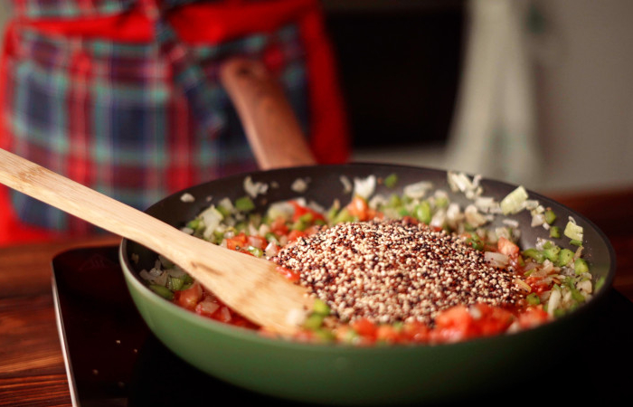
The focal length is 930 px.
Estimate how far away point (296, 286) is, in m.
0.619
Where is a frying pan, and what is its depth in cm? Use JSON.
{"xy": [344, 359], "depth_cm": 50.3}
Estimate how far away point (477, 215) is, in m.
0.741
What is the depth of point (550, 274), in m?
0.668
